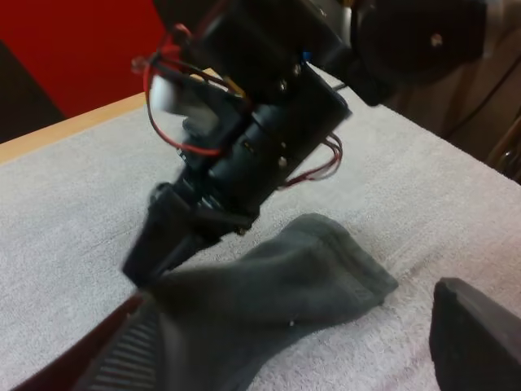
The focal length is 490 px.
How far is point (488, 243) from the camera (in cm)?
58.8
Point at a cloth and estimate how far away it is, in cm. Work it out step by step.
Location: (308, 280)
Edge pixels: (194, 268), (258, 369)
Apparent size = √((258 - 194)² + (369 - 268)²) = 120 px
Actual size ≈ 12.3 cm
Distance from the camera = focal length × actual size / apparent size = 490 × 12.3 / 120 = 50.2 cm
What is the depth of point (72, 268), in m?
0.509
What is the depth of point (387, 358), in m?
0.471
